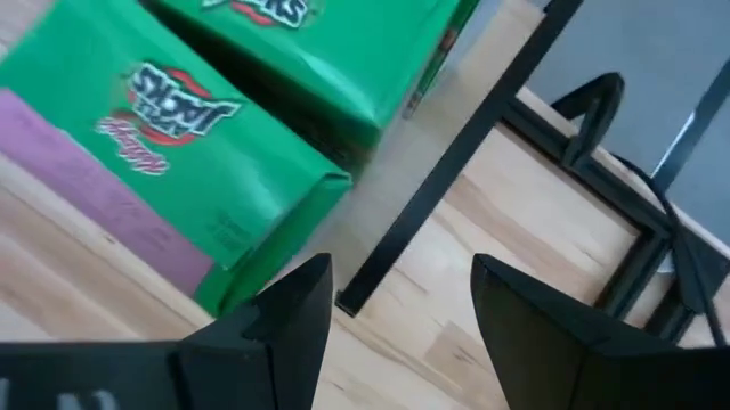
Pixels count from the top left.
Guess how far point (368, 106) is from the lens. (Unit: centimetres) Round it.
approx. 8 centimetres

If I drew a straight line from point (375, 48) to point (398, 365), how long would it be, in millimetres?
approx. 318 millimetres

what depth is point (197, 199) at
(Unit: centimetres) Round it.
approx. 7 centimetres

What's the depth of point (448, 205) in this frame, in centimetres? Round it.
approx. 35 centimetres

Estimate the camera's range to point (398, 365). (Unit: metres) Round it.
approx. 0.34 metres

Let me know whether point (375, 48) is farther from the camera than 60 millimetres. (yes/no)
yes

